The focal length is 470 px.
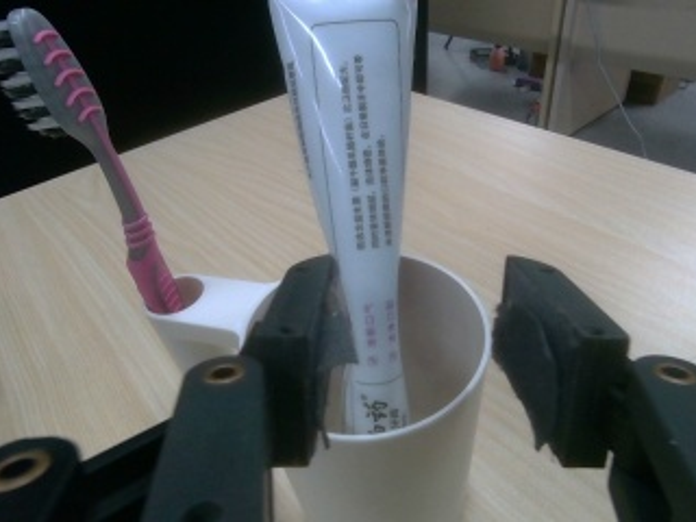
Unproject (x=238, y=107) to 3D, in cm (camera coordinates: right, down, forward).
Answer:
(-15.6, -22.0, 68.8)

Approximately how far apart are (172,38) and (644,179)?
562mm

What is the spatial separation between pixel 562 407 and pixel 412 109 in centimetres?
48.0

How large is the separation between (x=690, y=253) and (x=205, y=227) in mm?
343

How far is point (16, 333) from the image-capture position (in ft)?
1.007

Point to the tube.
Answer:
(349, 153)

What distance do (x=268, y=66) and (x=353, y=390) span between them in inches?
25.48

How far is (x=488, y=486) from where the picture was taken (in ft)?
0.646

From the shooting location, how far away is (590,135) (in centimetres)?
169.4

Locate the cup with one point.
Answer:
(438,457)

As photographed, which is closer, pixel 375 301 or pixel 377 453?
pixel 377 453

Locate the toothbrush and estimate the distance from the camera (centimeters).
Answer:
[94,140], 12.7 centimeters

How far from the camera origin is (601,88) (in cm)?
169.6

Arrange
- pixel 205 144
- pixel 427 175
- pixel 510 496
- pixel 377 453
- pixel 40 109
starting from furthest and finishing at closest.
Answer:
pixel 205 144, pixel 427 175, pixel 510 496, pixel 40 109, pixel 377 453

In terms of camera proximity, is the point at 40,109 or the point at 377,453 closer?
the point at 377,453

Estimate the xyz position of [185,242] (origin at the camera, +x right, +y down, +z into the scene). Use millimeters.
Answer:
(-121, -14, 362)

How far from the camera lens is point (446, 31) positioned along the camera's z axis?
177.3cm

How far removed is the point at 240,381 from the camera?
0.067m

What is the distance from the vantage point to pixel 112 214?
0.407 meters

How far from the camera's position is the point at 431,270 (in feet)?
0.543
